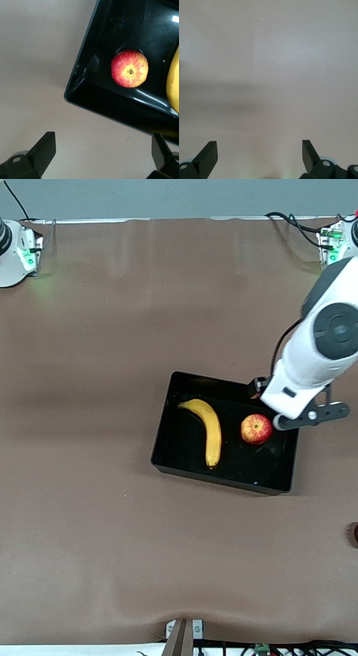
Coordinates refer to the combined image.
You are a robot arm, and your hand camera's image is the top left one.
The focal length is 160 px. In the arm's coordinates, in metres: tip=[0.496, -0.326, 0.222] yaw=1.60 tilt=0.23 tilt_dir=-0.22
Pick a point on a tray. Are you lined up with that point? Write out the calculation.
Tray: pixel (100, 39)
Where the gripper would land: (114, 76)
Gap right in the image: about -0.030 m
Gap up in the image: about 0.082 m
Image right, in the arm's axes = (cos(yaw), sin(yaw)) = (cos(1.60), sin(1.60)) = (-0.029, 1.000)
Image up, in the arm's axes = (-sin(yaw), cos(yaw)) = (-1.000, -0.029)
Move = gap right * image right + gap up * image up = -0.030 * (-0.029, 1.000) + 0.082 * (-1.000, -0.029) = (-0.081, -0.032) m
Goal = tip + move = (0.496, -0.326) + (-0.081, -0.032) = (0.415, -0.358) m
Length of the move = sqrt((-0.081)^2 + (-0.032)^2) = 0.087 m
Lined up (within 0.02 m)? 0.087 >= 0.02, so no
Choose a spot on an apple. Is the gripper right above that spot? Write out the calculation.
Apple: pixel (129, 68)
Where the gripper would land: (114, 76)
Gap right in the image: about 0.031 m
Gap up in the image: about 0.034 m
Image right, in the arm's axes = (cos(yaw), sin(yaw)) = (cos(1.60), sin(1.60)) = (-0.029, 1.000)
Image up, in the arm's axes = (-sin(yaw), cos(yaw)) = (-1.000, -0.029)
Move = gap right * image right + gap up * image up = 0.031 * (-0.029, 1.000) + 0.034 * (-1.000, -0.029) = (-0.035, 0.030) m
Goal = tip + move = (0.496, -0.326) + (-0.035, 0.030) = (0.461, -0.296) m
Length of the move = sqrt((-0.035)^2 + 0.030^2) = 0.046 m
Lined up (within 0.02 m)? 0.046 >= 0.02, so no
